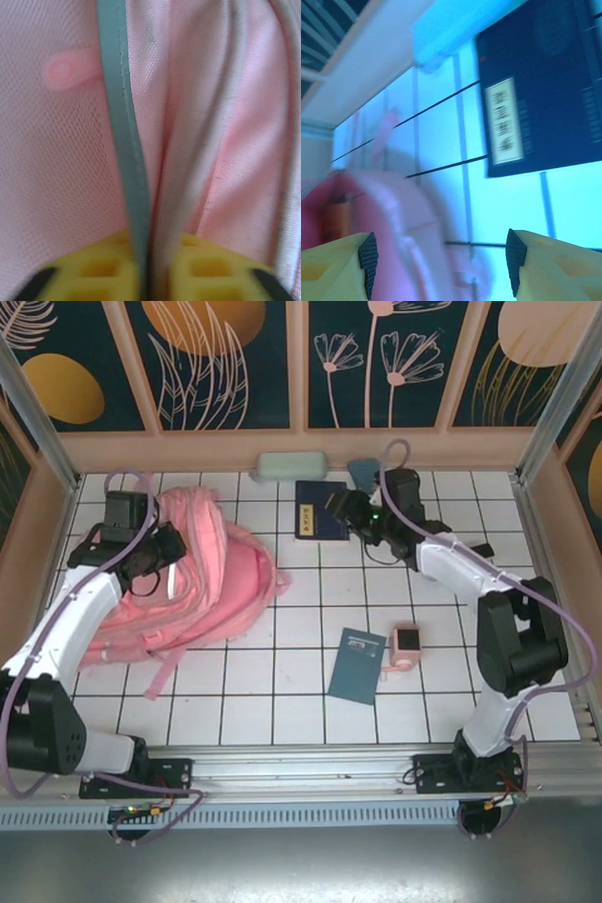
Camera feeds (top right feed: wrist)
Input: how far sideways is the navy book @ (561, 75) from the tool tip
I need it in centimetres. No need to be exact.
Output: Right 11 centimetres.
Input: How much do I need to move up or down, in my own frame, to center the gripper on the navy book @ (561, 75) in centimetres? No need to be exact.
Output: Up 3 centimetres.
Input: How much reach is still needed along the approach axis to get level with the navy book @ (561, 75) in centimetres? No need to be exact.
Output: About 17 centimetres.
